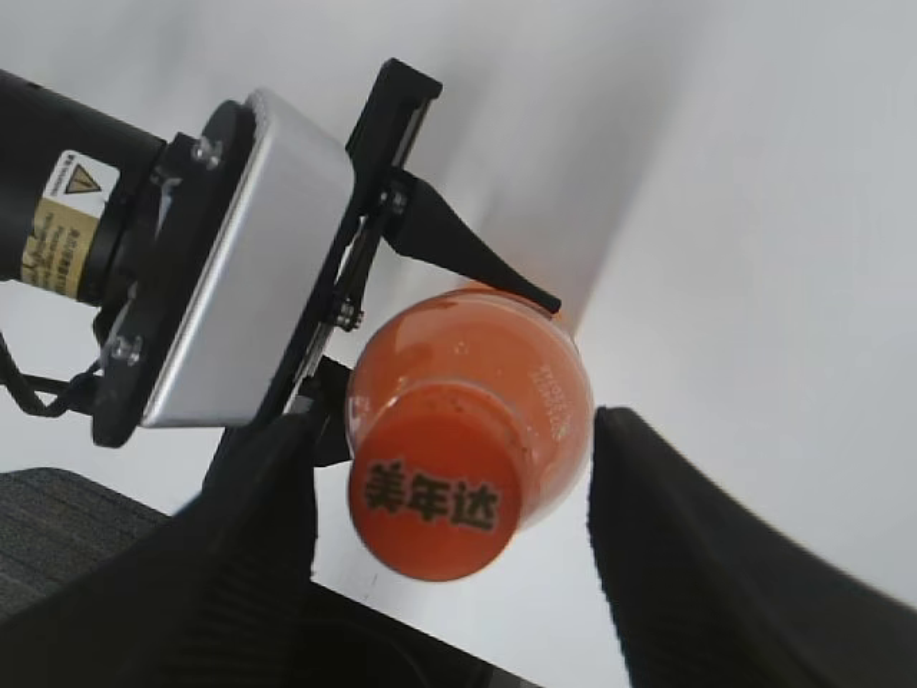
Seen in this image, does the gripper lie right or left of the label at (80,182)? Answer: right
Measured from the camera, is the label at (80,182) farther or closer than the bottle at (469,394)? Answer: farther
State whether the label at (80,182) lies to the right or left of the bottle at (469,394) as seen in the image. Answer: left
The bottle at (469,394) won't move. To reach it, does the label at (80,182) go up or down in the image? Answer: down
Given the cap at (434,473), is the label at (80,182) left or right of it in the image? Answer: left
